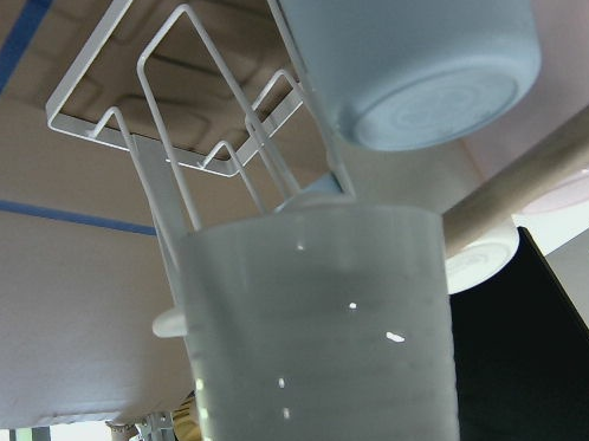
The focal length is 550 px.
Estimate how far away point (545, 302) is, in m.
0.547
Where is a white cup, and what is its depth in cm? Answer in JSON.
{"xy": [319, 339], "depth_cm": 10.9}
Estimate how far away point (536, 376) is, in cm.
54.4
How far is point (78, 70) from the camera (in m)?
0.278
